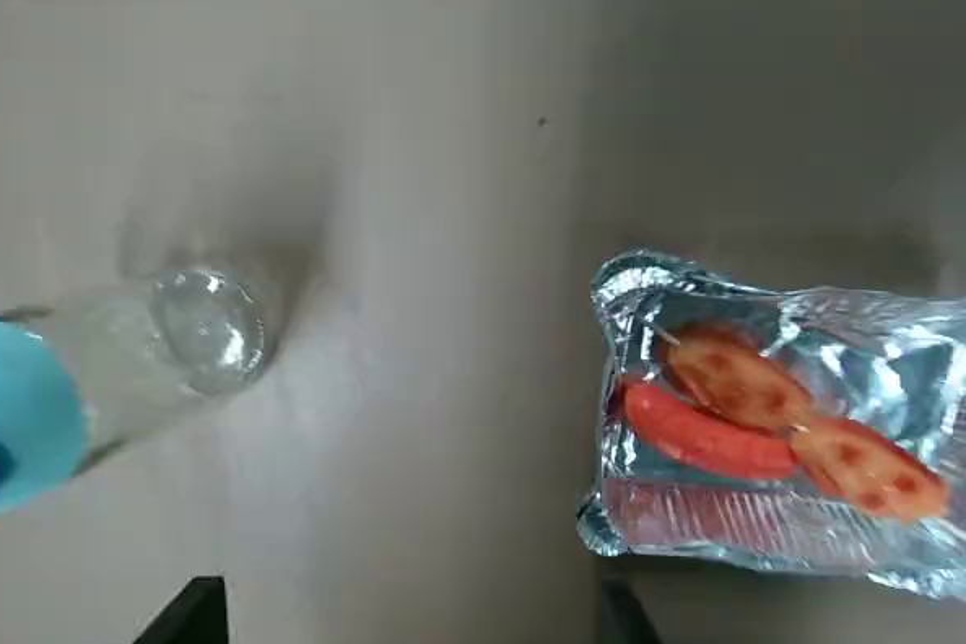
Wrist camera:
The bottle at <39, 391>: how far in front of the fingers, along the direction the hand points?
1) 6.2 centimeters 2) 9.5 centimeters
1)
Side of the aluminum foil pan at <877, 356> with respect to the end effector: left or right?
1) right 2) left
1)
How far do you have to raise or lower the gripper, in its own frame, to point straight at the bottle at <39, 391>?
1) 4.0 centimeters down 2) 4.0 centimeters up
2)
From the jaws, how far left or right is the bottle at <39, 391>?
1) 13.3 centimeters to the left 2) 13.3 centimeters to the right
1)
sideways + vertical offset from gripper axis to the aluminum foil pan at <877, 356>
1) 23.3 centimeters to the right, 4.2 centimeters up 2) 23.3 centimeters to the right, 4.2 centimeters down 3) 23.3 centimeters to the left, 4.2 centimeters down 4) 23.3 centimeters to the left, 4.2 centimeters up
1)
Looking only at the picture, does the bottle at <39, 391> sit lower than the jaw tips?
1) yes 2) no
2)
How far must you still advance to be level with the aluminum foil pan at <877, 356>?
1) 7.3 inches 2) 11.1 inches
1)
